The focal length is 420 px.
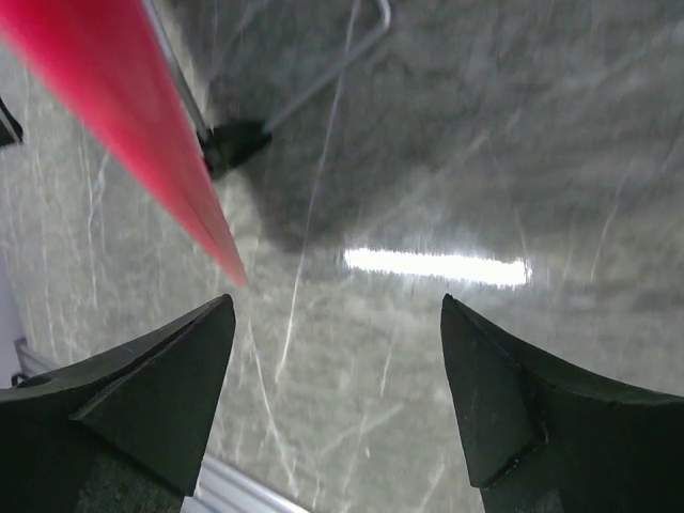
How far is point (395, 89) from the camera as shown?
0.20 m

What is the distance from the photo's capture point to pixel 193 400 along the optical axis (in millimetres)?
115

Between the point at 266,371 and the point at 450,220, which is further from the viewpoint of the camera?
the point at 266,371

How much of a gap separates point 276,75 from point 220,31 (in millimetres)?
55

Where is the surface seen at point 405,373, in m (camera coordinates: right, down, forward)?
(0.031, 0.068, 0.239)

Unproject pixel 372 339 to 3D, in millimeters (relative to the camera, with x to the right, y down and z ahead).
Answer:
(13, 50, 247)

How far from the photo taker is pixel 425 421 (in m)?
0.24

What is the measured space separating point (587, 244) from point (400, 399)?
135mm

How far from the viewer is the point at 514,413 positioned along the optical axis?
87 mm

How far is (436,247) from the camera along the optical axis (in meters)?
0.21

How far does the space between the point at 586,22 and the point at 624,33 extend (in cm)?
1.4

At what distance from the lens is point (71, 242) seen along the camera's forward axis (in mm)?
479

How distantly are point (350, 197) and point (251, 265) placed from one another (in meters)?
0.10

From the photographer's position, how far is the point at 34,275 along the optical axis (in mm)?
582

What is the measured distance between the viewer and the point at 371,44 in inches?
8.04

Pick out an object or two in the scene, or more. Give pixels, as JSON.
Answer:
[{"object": "thin wire leg", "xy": [325, 79]}]

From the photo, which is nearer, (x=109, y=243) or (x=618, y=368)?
(x=618, y=368)

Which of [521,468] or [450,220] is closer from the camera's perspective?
[521,468]
